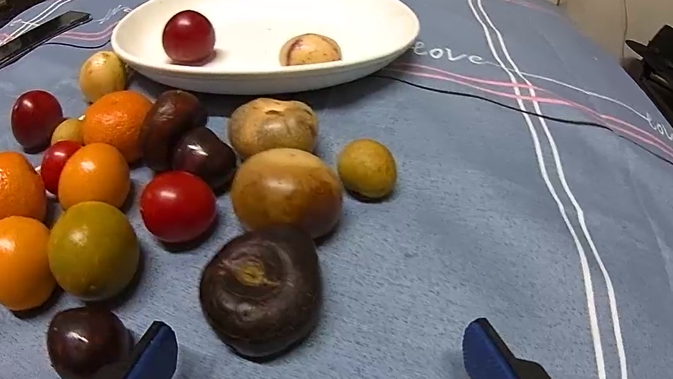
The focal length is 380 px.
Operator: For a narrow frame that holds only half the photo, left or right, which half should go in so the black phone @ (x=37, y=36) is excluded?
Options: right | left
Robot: right
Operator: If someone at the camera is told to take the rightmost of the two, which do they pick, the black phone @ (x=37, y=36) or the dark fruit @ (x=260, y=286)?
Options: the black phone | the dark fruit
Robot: the dark fruit
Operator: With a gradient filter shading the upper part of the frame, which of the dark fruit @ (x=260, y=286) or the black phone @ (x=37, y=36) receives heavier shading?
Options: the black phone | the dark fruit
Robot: the black phone
